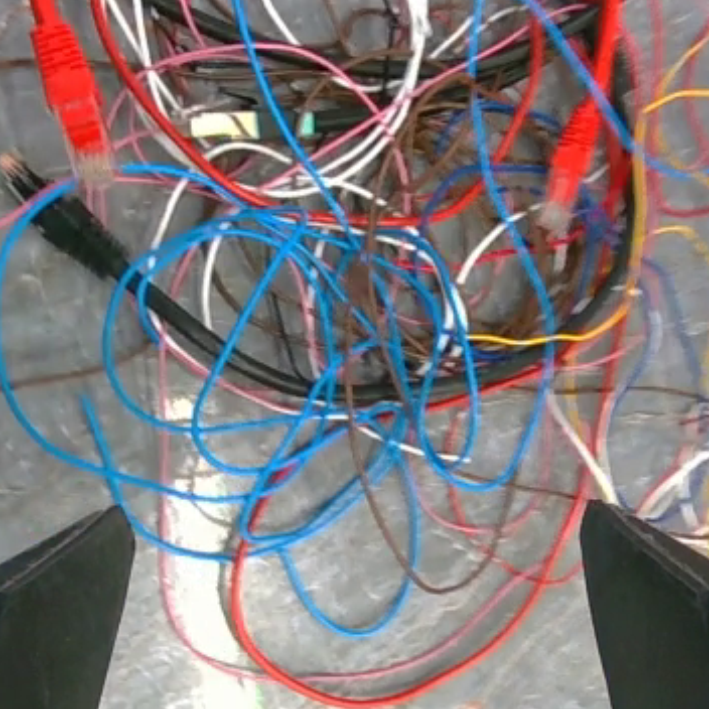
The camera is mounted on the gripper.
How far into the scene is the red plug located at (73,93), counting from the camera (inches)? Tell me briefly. Estimated at 8.1 inches.
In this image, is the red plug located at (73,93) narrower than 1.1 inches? yes
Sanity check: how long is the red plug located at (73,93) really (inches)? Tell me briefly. 1.7 inches, roughly.
